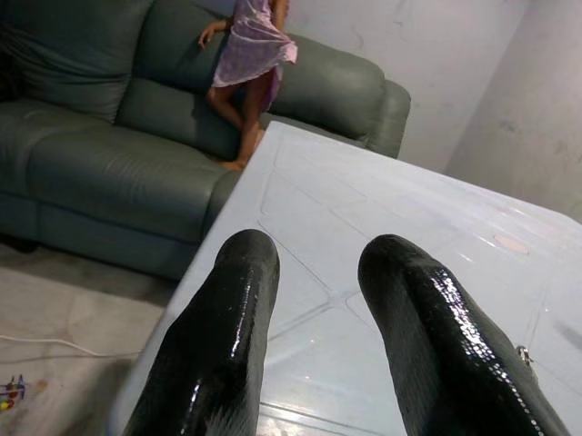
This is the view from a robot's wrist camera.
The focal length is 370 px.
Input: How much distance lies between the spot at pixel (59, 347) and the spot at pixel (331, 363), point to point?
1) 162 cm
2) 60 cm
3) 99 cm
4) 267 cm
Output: 3
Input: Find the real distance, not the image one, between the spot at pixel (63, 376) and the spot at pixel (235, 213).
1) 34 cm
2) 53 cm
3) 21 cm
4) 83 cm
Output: 4
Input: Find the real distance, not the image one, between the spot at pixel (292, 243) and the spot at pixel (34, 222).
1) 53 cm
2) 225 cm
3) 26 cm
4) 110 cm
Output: 4
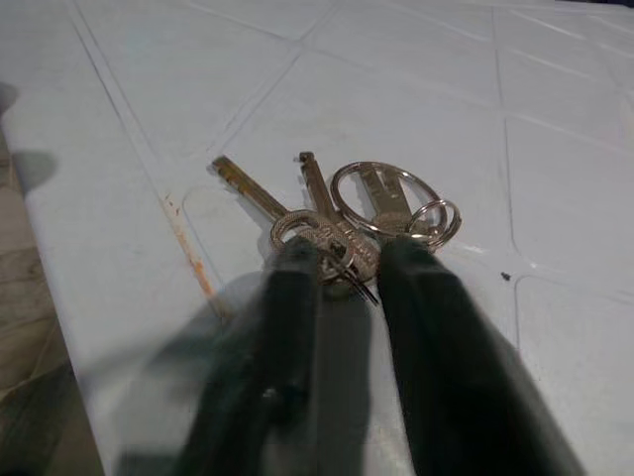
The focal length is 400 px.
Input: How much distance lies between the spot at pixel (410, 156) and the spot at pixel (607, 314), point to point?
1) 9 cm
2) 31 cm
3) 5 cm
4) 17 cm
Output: 1
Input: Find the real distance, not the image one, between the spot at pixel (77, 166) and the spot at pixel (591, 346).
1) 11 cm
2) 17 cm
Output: 2
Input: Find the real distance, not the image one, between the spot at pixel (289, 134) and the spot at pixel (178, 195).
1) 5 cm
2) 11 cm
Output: 1
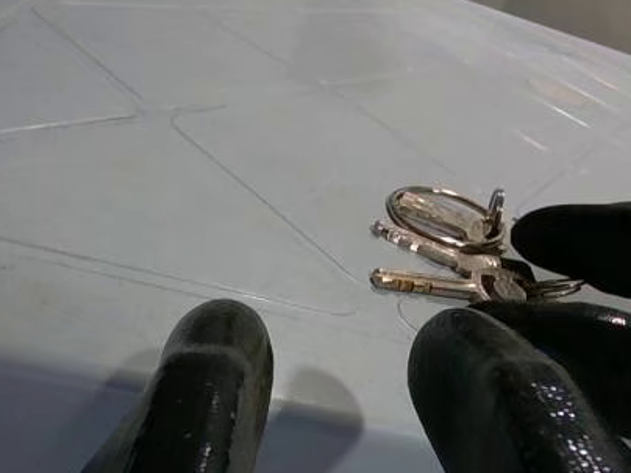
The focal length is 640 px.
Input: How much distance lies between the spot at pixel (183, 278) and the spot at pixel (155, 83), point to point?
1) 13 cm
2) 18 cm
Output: 1
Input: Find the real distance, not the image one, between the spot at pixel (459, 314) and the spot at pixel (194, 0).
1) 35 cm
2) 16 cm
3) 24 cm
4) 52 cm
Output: 1
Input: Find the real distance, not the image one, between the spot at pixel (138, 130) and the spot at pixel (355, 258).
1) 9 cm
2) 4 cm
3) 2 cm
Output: 1
